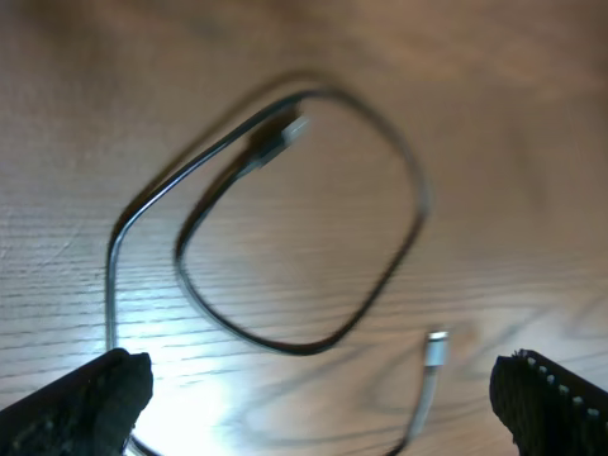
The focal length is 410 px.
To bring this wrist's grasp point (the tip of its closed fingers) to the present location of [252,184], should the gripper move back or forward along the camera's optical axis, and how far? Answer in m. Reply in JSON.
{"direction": "forward", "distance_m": 0.124}

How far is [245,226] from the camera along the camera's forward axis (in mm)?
224

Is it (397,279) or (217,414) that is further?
(397,279)

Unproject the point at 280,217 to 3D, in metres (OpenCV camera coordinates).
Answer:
(-0.013, -0.006, 0.231)

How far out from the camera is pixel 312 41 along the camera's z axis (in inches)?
8.37

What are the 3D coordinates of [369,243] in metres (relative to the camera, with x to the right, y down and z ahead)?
(0.042, 0.010, 0.261)

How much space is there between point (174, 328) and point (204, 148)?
96 millimetres

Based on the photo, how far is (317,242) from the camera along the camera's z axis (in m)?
0.245

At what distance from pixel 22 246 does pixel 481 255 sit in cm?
28.7

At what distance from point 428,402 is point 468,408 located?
5.2 cm

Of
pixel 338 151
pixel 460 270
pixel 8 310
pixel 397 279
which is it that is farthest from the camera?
pixel 460 270

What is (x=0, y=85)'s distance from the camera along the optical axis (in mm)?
167

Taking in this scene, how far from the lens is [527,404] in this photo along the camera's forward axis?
84 mm

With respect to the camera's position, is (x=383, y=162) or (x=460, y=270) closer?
(x=383, y=162)

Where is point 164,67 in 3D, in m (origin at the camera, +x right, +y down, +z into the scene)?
(-0.063, -0.072, 0.188)

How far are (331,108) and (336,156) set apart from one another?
2.7 centimetres

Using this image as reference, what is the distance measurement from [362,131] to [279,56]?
0.063 metres

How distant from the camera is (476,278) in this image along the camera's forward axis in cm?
31.1

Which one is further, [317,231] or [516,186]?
[516,186]

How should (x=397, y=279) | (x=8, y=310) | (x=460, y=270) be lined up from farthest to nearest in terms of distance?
(x=460, y=270) → (x=397, y=279) → (x=8, y=310)

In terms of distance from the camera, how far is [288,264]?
0.240m

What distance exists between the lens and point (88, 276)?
7.78 inches

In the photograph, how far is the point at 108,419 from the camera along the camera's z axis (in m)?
0.086

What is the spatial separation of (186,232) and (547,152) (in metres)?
0.274

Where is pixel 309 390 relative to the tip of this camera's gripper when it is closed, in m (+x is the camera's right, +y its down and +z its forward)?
(0.000, 0.073, 0.175)

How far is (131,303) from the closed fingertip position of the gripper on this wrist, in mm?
145

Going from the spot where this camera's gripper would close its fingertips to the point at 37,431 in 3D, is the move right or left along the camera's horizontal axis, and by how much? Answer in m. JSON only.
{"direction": "left", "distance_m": 0.046}
